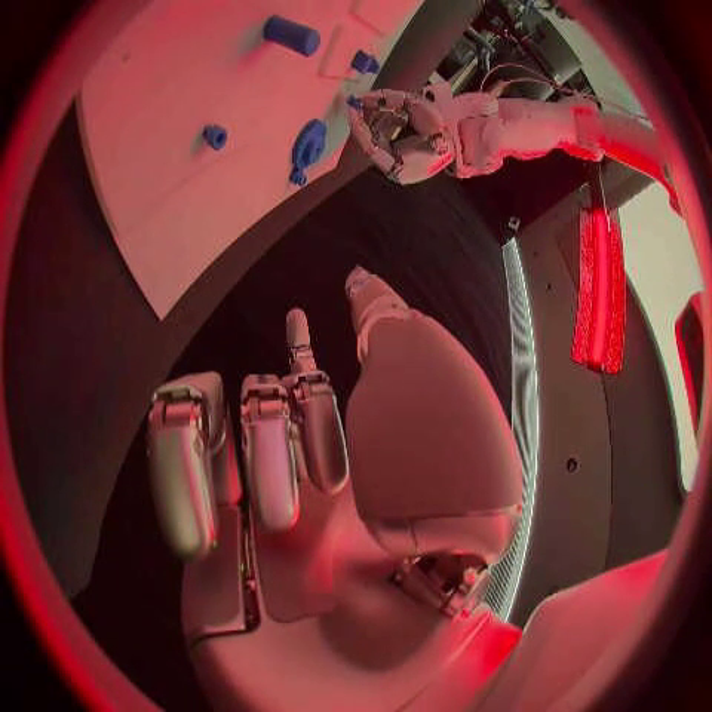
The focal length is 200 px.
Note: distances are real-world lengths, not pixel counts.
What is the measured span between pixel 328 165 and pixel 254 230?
0.591ft

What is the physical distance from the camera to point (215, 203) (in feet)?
0.481

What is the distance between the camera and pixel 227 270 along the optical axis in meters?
0.264

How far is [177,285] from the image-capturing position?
0.518 feet

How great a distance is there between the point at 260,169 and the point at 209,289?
6.19 inches

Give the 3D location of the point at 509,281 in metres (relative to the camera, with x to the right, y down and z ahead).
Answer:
(2.157, -0.810, 2.128)

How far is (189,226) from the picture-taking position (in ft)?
0.429

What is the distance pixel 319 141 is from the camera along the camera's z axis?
8.17 inches

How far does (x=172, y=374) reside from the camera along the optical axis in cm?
22.2

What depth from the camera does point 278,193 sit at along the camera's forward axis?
0.237 meters

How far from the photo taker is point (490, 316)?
1525 millimetres

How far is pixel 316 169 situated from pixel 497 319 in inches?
79.68

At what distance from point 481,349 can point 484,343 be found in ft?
0.315

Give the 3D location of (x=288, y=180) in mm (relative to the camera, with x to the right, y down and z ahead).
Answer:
(-90, -203, 236)

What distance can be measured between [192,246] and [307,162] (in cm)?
17.5

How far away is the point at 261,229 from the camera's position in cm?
29.8

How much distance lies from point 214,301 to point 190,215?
161 millimetres

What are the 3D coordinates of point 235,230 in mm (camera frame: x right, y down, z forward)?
(-145, -125, 205)
